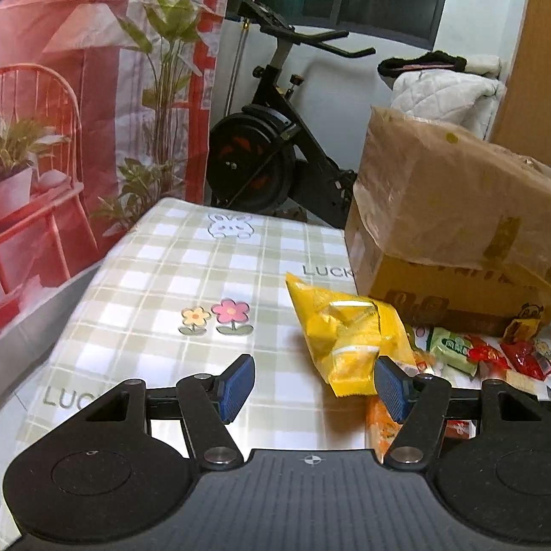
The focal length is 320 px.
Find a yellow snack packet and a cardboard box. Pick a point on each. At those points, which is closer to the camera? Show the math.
Yellow snack packet: pixel (346, 329), depth ≈ 25.0 cm
Cardboard box: pixel (467, 234), depth ≈ 28.6 cm
Compare the depths: 25.0 < 28.6
Answer: yellow snack packet
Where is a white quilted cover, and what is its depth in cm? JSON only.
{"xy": [467, 100], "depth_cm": 70.5}
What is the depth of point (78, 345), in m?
0.25
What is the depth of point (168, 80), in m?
0.71
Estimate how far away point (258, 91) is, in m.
1.09
